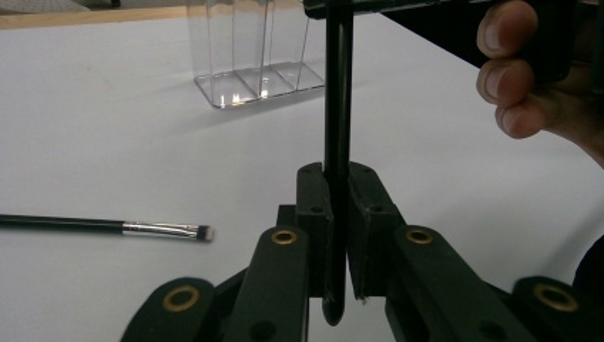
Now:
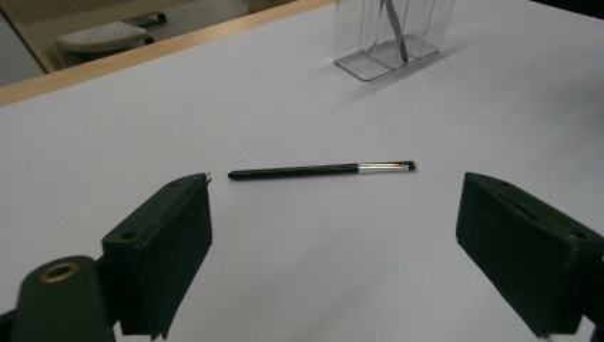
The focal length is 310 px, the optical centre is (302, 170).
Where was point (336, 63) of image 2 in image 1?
[195, 80]
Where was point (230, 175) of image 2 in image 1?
out of view
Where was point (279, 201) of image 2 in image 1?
out of view
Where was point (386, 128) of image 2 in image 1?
[206, 173]
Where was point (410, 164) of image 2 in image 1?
[202, 232]
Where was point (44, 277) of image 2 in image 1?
on the gripper
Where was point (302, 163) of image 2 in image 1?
[60, 208]
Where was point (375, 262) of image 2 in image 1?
out of view
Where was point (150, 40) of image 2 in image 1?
hidden
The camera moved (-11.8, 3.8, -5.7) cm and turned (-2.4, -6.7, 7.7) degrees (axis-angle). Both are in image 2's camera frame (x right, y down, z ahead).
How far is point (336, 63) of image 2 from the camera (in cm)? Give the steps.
In image 1: (195, 80)
Lens distortion: small
Without the rotation = (195, 80) rotated by (2.4, 6.7, -7.7) degrees = (222, 82)
Shift in x = 222 - 336 = -114 px
Pixels from centre = 222 - 302 = -80 px
Depth = (focal length * move right - pixels from centre * move ahead) / shift = (310 * (-11.8) - (-80) * (-5.7)) / (-114) = (-3658 - 456) / (-114) = -4114 / (-114) = 36.1 cm
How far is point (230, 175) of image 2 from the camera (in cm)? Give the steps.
In image 1: out of view, so can't triangulate
Depth ≈ 24.2 cm
